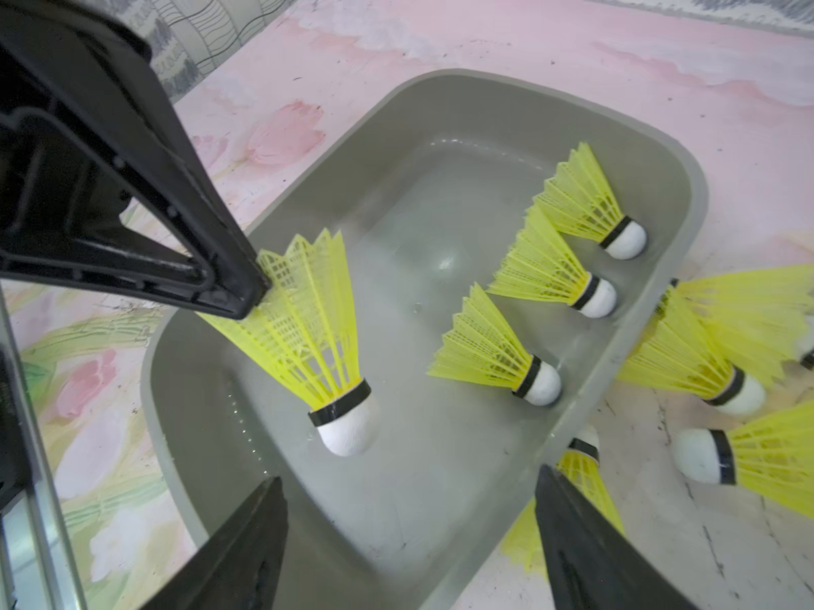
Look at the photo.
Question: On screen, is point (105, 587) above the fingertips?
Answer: no

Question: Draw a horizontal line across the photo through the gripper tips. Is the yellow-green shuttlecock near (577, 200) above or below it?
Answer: above

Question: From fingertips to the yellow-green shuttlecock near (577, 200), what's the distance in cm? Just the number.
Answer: 21

